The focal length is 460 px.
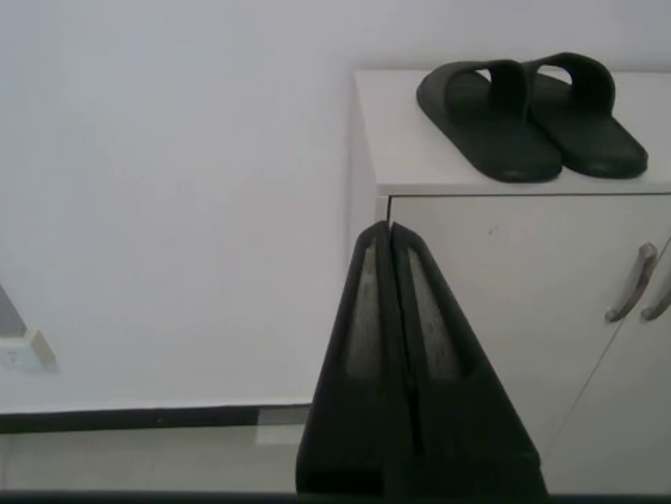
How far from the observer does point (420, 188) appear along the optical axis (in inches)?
10.91

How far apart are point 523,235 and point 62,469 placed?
0.855 m

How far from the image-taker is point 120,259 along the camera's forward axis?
610mm

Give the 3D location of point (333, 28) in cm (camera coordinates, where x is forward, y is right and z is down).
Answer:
(46.1, -0.2, -22.6)

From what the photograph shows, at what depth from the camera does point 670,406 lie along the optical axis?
476 mm

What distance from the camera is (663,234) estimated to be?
0.321 m

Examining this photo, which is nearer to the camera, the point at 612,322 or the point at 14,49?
the point at 612,322

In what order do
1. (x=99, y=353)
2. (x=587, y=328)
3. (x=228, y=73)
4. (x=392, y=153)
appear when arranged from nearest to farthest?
(x=392, y=153)
(x=587, y=328)
(x=228, y=73)
(x=99, y=353)

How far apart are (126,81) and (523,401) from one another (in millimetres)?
523

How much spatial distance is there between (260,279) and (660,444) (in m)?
0.552

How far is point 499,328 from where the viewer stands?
36.9 cm

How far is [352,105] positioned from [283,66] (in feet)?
0.295

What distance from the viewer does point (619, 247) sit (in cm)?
32.5

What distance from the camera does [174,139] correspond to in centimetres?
51.6

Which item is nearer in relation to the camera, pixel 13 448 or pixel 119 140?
pixel 119 140

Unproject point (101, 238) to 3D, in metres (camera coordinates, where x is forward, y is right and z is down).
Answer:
(0.588, -0.300, -0.017)

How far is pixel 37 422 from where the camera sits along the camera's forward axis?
799mm

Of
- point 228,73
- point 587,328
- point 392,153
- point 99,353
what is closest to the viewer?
point 392,153

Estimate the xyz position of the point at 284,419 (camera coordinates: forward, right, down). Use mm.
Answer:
(837, -95, 309)

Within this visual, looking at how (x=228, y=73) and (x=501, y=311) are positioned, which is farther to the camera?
(x=228, y=73)

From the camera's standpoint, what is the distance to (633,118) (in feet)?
1.251

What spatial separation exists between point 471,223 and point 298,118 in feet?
0.924

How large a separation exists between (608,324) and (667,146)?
0.495 feet
